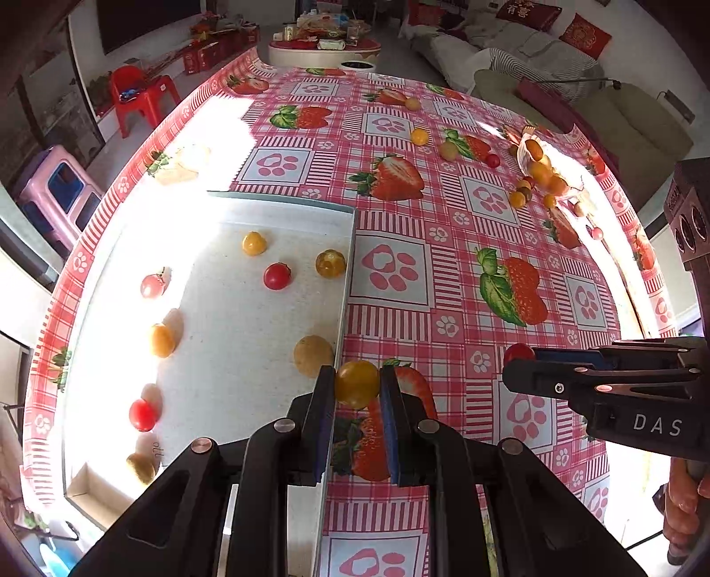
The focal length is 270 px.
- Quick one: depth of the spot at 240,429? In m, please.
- The spot at 240,429 sits about 0.155m away.
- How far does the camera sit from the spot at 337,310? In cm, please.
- The spot at 337,310 sits about 20.1cm away.
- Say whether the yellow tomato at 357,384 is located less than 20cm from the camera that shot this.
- Yes
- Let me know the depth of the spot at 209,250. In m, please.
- I'd say 0.206m.
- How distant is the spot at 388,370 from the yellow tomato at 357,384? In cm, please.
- The distance is about 1.4cm.
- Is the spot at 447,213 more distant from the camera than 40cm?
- No
